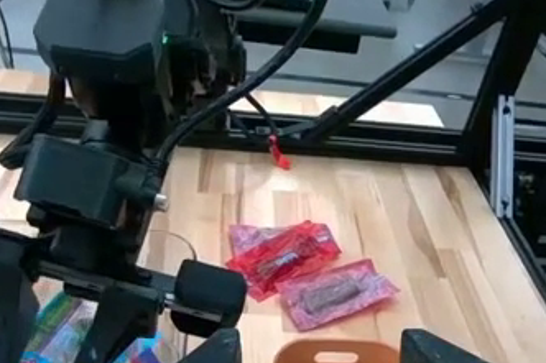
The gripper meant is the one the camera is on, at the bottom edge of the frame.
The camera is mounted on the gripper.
Along the gripper's pointing direction, how far is the fingertip plane from the orange tray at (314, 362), in centimetres? -> 25.7
Along the gripper's forward direction, how far do the fingertips have left to the red candy packet at (293, 253), in centimetres? -> 40.6
In this wrist-cam shot, should you move up or down to point straight at the orange tray? -> down
